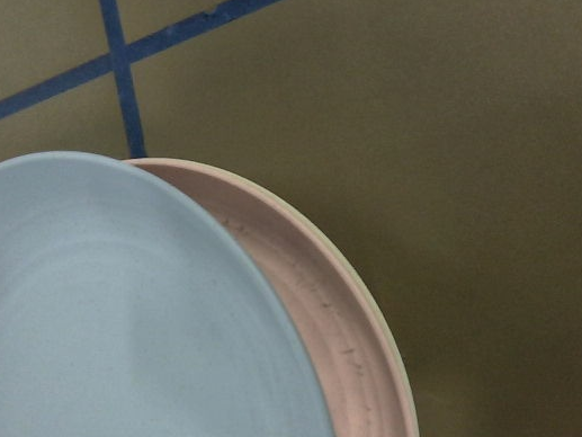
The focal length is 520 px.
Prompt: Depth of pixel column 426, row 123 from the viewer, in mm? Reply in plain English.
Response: Measured from the camera, pixel column 426, row 123 is 207 mm away.

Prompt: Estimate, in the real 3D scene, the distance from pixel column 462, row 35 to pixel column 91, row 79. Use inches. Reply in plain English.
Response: Pixel column 91, row 79 lies at a distance from pixel column 462, row 35 of about 7.1 in.

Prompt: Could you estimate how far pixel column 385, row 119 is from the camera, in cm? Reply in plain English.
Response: Measured from the camera, pixel column 385, row 119 is 21.3 cm away.

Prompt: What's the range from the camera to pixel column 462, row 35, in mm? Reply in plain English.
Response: Pixel column 462, row 35 appears at a camera distance of 203 mm.

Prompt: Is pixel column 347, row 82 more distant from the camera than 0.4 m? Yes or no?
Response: No.

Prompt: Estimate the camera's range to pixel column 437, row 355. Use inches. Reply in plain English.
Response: Looking through the camera, pixel column 437, row 355 is about 8.0 in away.

